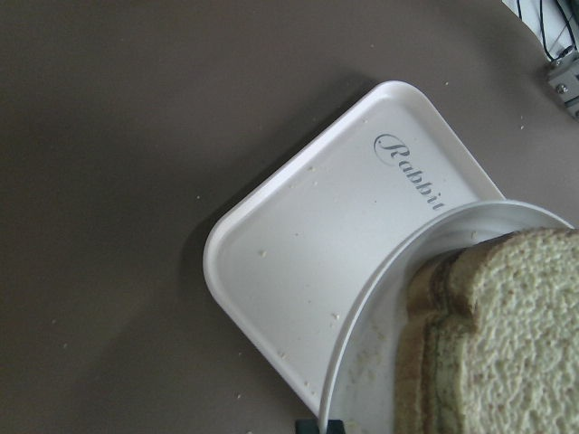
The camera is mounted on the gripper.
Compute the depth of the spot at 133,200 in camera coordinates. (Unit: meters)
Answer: Approximately 0.237 meters.
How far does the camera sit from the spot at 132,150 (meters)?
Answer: The spot at 132,150 sits about 0.243 meters away.
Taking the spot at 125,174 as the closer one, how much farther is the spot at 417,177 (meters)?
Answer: Just about 0.079 meters.
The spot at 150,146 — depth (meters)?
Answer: 0.247 meters from the camera.
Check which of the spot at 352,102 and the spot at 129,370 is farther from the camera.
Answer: It would be the spot at 352,102.
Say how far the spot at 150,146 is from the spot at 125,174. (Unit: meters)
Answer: They're about 0.023 meters apart.
